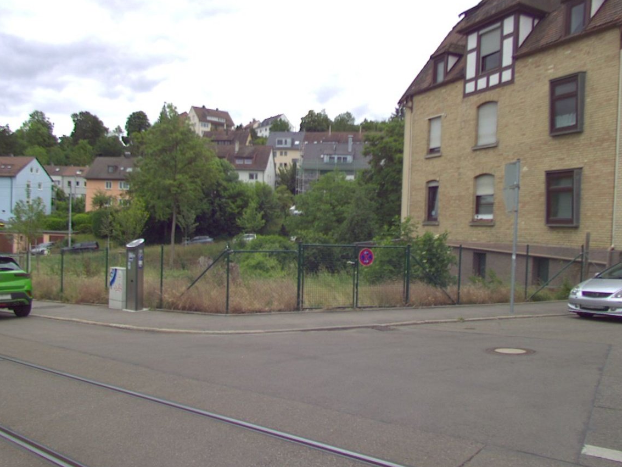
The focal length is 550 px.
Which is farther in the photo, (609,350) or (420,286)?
(420,286)

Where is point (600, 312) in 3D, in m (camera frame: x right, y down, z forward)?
(6.45, 1.73, 12.61)

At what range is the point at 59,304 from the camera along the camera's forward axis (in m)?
16.6

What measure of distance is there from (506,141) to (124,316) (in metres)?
16.4

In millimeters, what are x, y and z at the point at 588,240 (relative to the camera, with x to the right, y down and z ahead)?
(8359, 217, 17075)

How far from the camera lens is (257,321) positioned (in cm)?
1159

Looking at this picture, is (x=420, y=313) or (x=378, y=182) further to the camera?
(x=378, y=182)

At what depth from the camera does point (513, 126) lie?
22.0 meters

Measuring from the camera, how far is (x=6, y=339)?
32.4 ft

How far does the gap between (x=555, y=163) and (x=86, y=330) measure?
1684 cm

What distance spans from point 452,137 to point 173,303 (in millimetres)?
16593

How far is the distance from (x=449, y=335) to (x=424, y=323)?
1.67 m

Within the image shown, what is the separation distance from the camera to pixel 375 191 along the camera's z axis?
180 ft

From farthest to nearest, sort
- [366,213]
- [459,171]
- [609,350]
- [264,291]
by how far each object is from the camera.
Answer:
[366,213] → [459,171] → [264,291] → [609,350]

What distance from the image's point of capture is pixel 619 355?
832 centimetres

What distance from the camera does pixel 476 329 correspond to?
11.6 m

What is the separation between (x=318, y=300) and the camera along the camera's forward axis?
543 inches

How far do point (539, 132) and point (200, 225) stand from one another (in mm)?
55167

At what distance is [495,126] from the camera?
2309 centimetres

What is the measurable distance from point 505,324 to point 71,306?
39.0 ft

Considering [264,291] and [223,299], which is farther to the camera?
[264,291]

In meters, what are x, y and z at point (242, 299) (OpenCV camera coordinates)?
(-1.86, 1.73, 14.56)

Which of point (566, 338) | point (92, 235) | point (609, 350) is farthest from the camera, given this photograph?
point (92, 235)
